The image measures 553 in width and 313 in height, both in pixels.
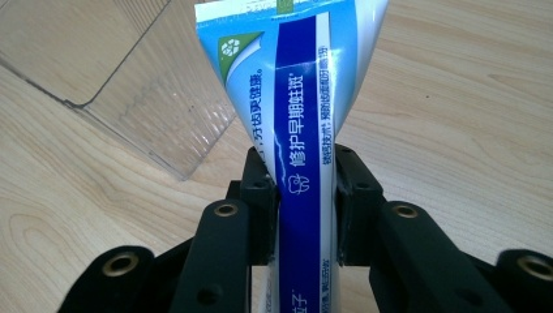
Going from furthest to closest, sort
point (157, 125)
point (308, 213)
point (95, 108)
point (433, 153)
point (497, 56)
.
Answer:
point (497, 56)
point (433, 153)
point (157, 125)
point (95, 108)
point (308, 213)

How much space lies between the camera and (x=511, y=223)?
174 mm

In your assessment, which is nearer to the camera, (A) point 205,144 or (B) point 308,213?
(B) point 308,213

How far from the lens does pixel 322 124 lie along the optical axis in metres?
0.08

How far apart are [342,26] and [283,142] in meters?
0.04

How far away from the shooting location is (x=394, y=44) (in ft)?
0.82

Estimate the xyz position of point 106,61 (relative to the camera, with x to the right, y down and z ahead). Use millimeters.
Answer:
(-136, -76, 226)

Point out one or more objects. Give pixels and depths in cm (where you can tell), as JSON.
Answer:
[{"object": "tube", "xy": [303, 131], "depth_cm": 8.0}, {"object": "clear plastic bin", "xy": [123, 78]}]

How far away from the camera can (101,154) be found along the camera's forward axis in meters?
0.24

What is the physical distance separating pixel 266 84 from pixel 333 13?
27 millimetres

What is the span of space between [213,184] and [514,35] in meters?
0.28

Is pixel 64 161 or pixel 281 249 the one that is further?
pixel 64 161

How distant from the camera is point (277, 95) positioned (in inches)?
3.18

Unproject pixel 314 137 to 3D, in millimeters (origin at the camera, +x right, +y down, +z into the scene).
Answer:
(11, -5, 79)

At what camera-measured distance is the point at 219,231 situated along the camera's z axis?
0.212 ft

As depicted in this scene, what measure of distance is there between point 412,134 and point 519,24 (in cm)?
14.6

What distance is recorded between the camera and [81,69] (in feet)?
0.70

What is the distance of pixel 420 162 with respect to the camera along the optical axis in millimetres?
199
